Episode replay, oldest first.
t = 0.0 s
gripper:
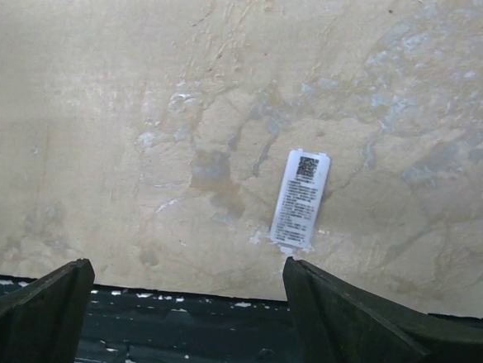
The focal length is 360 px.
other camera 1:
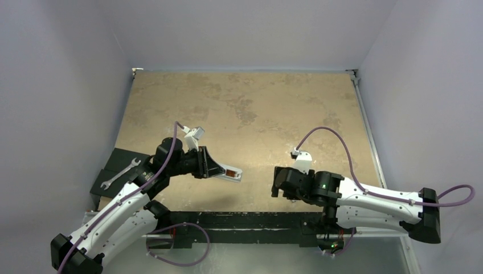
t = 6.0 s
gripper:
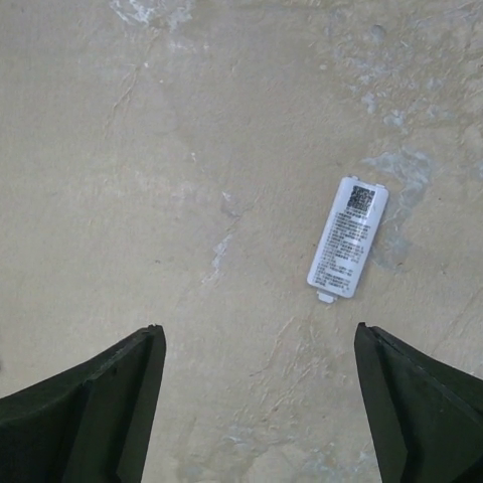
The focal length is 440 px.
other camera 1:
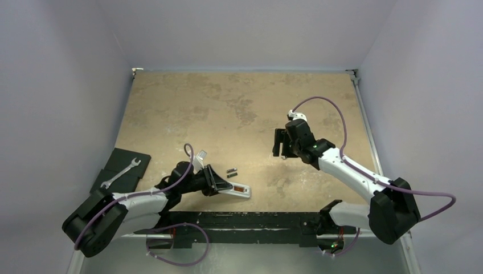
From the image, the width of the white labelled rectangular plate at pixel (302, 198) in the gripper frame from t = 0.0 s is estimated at 0.025 m.
